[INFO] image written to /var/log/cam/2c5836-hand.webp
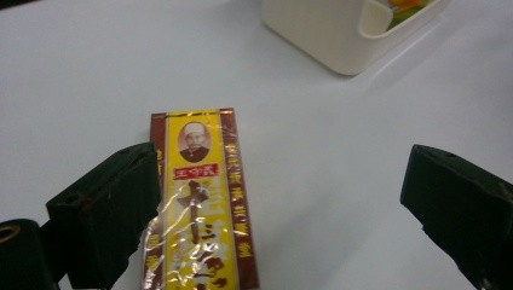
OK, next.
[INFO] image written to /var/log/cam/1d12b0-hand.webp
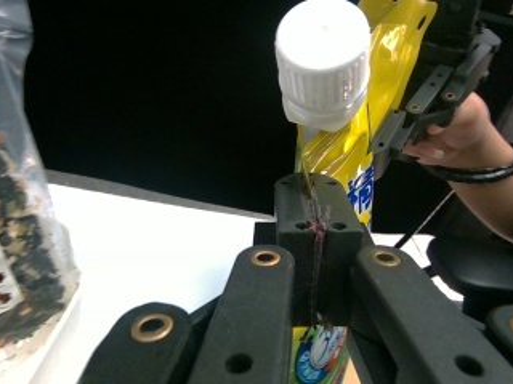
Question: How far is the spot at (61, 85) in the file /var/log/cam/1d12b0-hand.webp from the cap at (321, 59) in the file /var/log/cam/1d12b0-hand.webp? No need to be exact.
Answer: Looks like 790 mm.

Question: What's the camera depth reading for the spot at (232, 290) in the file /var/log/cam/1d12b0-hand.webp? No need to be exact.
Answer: Looks like 65 mm.

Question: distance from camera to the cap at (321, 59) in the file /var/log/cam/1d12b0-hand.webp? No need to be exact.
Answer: The cap at (321, 59) in the file /var/log/cam/1d12b0-hand.webp sits about 88 mm away.

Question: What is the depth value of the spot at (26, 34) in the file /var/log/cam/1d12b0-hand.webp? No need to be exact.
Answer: I'd say 183 mm.

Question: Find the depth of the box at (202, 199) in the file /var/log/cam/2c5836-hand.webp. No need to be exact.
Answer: Its depth is about 154 mm.

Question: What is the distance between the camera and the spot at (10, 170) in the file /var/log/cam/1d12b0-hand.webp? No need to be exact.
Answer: Estimated at 202 mm.

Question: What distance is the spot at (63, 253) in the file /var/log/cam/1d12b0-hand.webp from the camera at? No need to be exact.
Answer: Its depth is about 249 mm.

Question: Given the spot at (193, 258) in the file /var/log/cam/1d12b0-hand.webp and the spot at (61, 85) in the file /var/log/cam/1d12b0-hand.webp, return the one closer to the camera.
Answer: The spot at (193, 258) in the file /var/log/cam/1d12b0-hand.webp is nearer the lens.

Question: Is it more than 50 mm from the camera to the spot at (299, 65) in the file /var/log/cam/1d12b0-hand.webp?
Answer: yes

